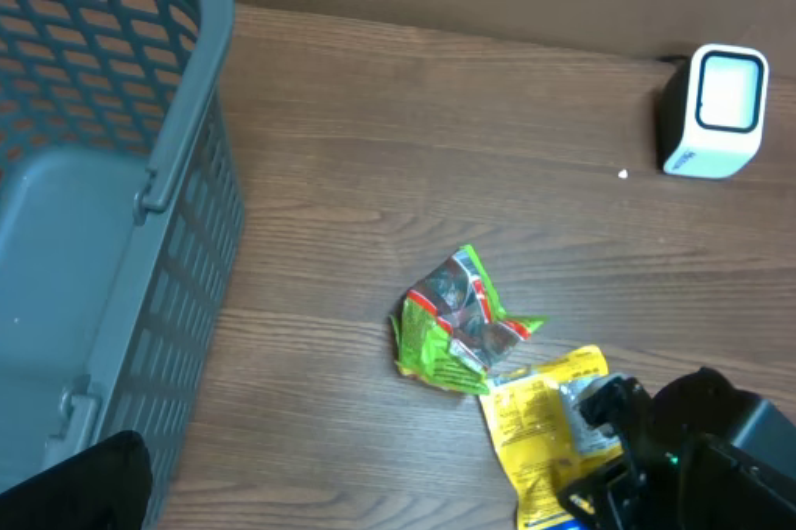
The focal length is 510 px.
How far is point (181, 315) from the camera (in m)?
0.35
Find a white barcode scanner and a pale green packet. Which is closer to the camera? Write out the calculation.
White barcode scanner: at (712, 103), depth ≈ 54.6 cm
Pale green packet: at (457, 329), depth ≈ 47.4 cm
Comparison: 47.4 < 54.6
Closer: pale green packet
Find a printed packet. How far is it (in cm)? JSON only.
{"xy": [550, 449], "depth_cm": 48.3}
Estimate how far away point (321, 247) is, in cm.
53.6
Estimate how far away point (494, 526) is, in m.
0.47
